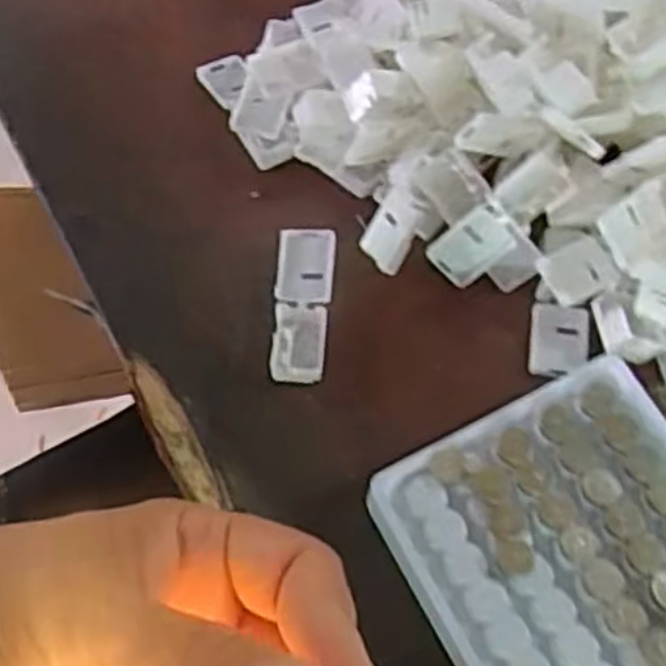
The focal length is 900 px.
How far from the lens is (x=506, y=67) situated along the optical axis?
0.306m

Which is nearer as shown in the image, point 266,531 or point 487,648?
point 266,531

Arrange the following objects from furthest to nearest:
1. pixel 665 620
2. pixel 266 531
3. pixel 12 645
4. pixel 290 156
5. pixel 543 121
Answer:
pixel 290 156 > pixel 543 121 > pixel 665 620 > pixel 266 531 > pixel 12 645

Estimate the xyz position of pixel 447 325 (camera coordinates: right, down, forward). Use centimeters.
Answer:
(4.2, -0.3, 33.3)

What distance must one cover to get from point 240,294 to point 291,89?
81mm

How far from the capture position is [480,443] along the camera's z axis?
291 mm

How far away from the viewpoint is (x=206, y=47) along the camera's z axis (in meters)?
0.371

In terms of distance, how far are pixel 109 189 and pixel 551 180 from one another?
6.72 inches

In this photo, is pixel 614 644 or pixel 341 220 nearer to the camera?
pixel 614 644

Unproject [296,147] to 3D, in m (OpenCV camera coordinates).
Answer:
(-0.014, -0.071, 0.345)

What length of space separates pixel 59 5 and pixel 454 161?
197 millimetres

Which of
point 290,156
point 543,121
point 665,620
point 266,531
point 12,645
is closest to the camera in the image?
point 12,645

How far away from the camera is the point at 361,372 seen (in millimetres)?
325

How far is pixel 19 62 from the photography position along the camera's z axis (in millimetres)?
379

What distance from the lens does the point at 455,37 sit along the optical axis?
324 millimetres

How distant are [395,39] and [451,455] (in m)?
0.155

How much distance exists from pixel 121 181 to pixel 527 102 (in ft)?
0.526

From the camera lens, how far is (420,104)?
33.7 cm

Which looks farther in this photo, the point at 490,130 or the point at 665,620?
the point at 490,130

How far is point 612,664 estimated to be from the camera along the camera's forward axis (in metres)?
0.267

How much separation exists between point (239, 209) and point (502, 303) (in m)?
0.107

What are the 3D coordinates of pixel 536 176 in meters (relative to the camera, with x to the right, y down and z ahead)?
(0.072, -0.056, 0.321)

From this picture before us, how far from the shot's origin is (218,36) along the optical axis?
1.218 ft
